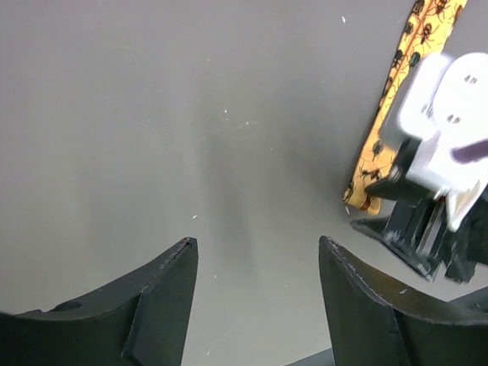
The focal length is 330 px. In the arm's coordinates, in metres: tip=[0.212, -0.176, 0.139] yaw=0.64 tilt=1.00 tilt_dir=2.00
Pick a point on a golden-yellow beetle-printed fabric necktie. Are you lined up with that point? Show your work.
Golden-yellow beetle-printed fabric necktie: pixel (432, 18)
Going straight down, the gripper lands at: (209, 240)
Offset right in the image ~ 0.226 m
Offset up in the image ~ 0.228 m
Image right, in the arm's axes = (cos(yaw), sin(yaw)) = (cos(0.64), sin(0.64)) = (0.802, 0.597)
Image up, in the arm's axes = (-sin(yaw), cos(yaw)) = (-0.597, 0.802)
Move = offset right * image right + offset up * image up = 0.226 * (0.802, 0.597) + 0.228 * (-0.597, 0.802) = (0.045, 0.318) m
New position = tip + move = (0.212, -0.176) + (0.045, 0.318) = (0.257, 0.142) m
Length of the move = sqrt(0.045**2 + 0.318**2) = 0.321 m
Lined up (within 0.02 m)? 0.321 >= 0.02, so no
